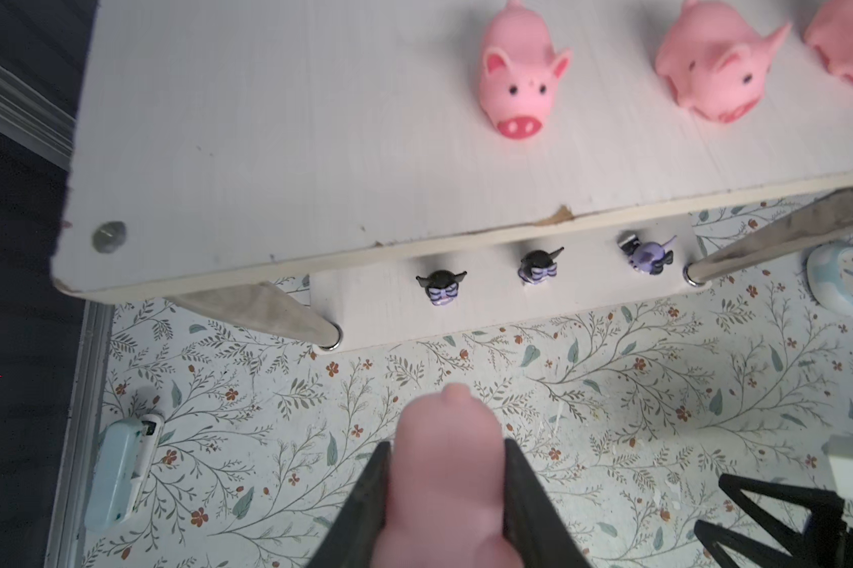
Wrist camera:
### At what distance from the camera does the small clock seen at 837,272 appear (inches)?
The depth is 18.6 inches.

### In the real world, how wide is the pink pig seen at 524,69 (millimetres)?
Close to 31 millimetres.

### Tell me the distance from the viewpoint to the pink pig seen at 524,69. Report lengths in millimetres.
127 millimetres from the camera.

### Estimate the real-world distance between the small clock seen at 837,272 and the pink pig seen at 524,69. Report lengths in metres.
It's about 0.625 metres.

